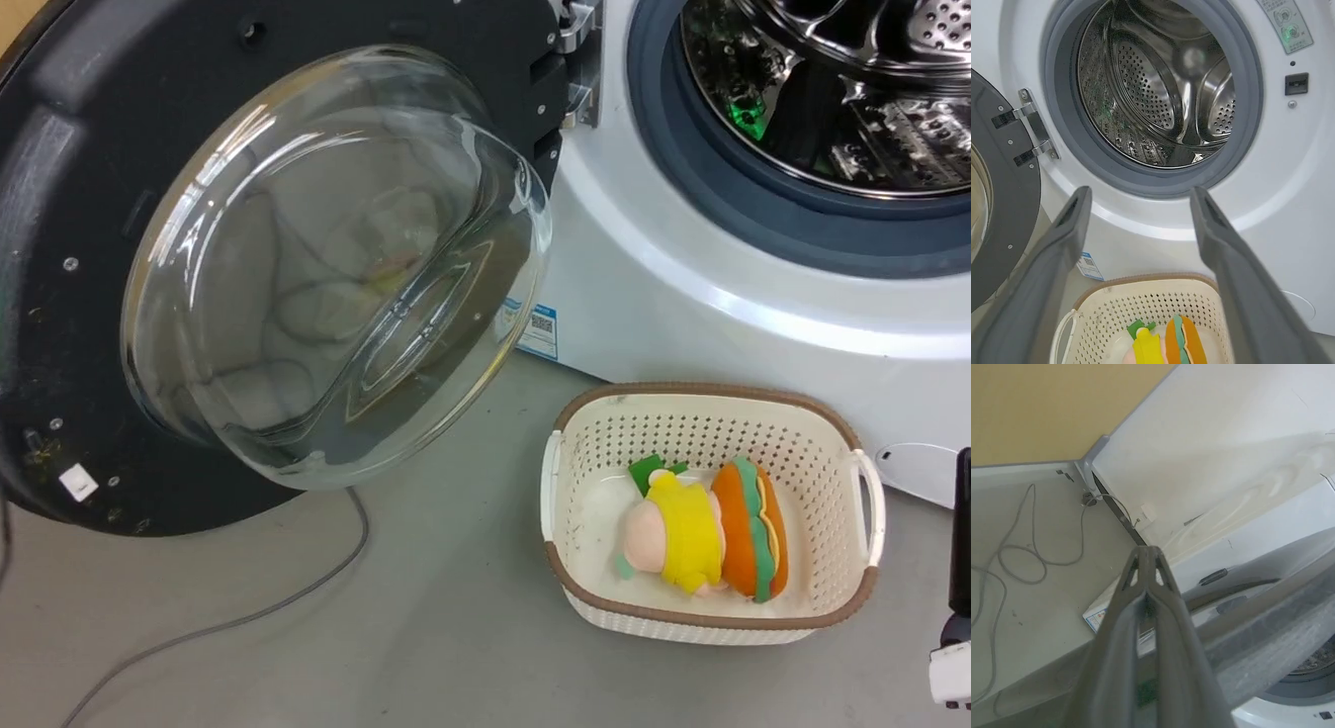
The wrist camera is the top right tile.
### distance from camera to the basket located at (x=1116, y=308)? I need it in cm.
54.0 centimetres

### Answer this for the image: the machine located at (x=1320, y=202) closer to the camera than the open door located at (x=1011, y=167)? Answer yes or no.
yes

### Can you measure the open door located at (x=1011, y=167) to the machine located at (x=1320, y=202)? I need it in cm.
47.0 centimetres

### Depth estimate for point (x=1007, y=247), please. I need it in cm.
43.0 centimetres

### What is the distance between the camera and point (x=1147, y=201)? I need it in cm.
46.4 centimetres

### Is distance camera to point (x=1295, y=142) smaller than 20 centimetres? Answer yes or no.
no

